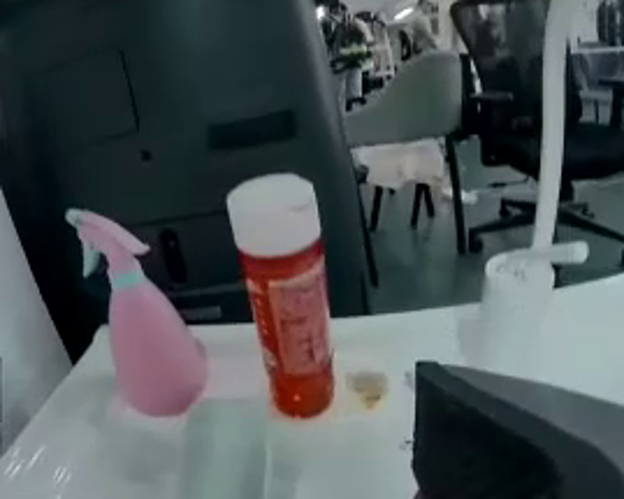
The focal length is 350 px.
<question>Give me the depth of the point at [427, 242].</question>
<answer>about 156.6 cm</answer>
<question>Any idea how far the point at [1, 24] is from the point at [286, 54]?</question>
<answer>about 41.7 cm</answer>
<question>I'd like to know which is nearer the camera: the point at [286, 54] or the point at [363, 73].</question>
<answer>the point at [286, 54]</answer>
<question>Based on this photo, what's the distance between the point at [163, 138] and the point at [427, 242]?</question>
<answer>about 135.4 cm</answer>
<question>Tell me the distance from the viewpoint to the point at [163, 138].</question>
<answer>about 40.4 cm</answer>
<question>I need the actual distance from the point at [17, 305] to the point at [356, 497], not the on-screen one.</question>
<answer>about 47.4 cm</answer>
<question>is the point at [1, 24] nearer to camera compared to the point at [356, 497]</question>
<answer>nope</answer>
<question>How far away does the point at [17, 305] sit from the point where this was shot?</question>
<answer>about 38.4 cm</answer>
